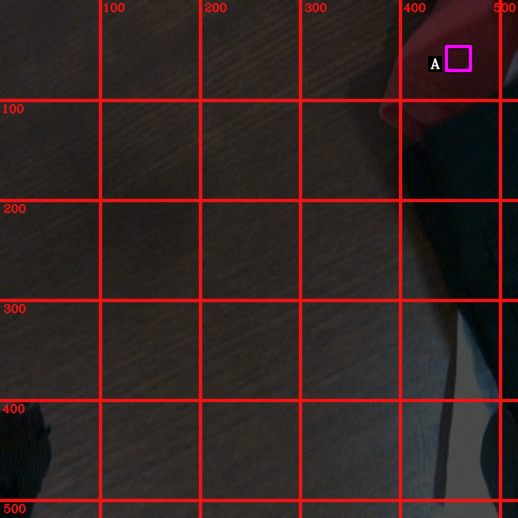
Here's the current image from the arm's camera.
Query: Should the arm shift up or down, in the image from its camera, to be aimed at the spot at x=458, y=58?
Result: Up.
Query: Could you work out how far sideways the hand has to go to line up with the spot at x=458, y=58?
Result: 7.4 centimeters right.
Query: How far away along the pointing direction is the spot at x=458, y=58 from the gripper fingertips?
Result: Around 12.4 centimeters.
